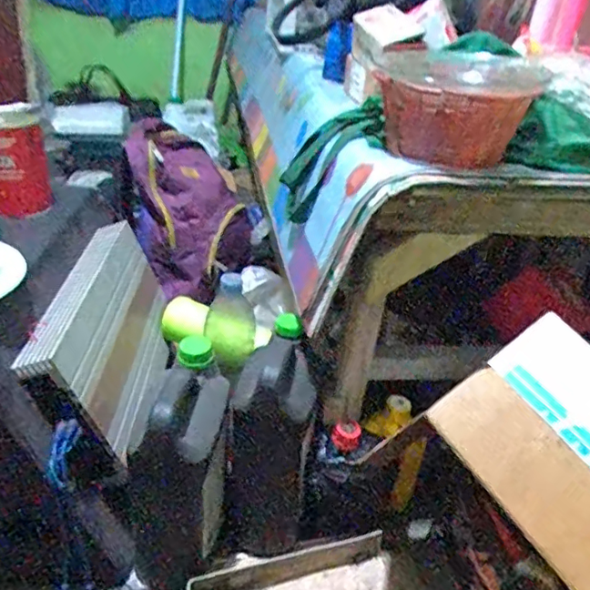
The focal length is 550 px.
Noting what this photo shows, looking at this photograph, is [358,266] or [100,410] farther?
[100,410]

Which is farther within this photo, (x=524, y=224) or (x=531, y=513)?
(x=524, y=224)

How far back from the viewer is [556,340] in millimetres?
637

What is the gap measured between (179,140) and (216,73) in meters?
0.99

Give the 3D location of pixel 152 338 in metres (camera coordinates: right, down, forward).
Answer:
(-0.251, 0.076, 0.973)

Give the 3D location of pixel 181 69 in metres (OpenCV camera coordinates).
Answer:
(-0.412, -0.820, 2.012)

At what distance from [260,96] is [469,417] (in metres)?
1.05

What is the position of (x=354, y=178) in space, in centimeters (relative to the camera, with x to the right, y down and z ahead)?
(7.4, -14.3, 68.4)

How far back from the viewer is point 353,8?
986mm

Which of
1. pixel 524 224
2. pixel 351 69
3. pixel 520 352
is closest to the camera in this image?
pixel 520 352

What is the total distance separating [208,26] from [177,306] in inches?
53.12

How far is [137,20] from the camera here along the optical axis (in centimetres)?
230.6

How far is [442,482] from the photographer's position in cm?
85.2

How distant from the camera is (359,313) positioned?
749 millimetres

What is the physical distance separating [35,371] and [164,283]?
1.616 ft

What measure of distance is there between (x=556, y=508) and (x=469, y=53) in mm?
575

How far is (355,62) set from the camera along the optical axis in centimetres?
94.2

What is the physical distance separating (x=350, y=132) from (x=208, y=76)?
1.49 metres

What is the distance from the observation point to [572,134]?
679 millimetres

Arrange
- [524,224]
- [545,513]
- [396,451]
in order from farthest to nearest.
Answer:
1. [396,451]
2. [524,224]
3. [545,513]

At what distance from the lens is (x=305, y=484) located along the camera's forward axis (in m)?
0.83

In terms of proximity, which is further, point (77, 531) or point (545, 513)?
point (77, 531)

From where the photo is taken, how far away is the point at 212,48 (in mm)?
2031
